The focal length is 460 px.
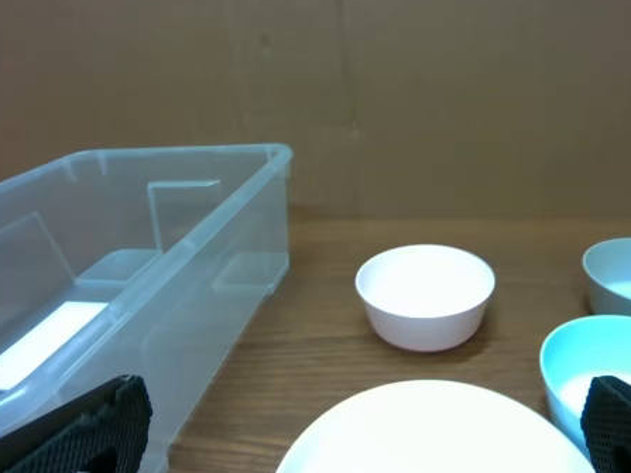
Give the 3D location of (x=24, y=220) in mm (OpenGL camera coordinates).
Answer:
(-286, 15, -481)

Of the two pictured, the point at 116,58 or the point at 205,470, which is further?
the point at 116,58

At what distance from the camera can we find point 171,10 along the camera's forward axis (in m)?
0.578

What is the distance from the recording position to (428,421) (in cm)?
29.6

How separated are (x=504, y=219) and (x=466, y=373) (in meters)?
0.300

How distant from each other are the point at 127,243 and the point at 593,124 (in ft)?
1.918

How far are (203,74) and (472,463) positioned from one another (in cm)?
53.8

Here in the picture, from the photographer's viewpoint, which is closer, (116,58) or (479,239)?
(479,239)

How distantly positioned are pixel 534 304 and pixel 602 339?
95mm

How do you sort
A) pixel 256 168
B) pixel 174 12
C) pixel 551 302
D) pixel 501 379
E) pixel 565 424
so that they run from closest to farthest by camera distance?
pixel 565 424
pixel 501 379
pixel 551 302
pixel 256 168
pixel 174 12

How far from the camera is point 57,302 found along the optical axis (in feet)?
1.645

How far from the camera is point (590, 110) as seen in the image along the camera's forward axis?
50.6cm

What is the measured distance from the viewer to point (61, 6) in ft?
1.999

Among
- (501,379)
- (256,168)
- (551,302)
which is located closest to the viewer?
(501,379)

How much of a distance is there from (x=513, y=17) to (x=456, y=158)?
172 mm

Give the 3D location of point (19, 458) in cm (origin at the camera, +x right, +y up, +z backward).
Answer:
(-4.0, -3.0, -6.6)

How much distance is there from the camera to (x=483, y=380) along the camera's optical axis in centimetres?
33.7

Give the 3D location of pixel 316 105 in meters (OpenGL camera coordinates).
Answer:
(0.003, 0.168, -0.587)

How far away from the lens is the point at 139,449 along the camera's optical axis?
96 mm

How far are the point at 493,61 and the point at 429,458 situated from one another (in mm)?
435

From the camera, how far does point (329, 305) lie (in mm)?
454

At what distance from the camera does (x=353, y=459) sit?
28.3 centimetres

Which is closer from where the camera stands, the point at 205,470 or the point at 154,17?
the point at 205,470
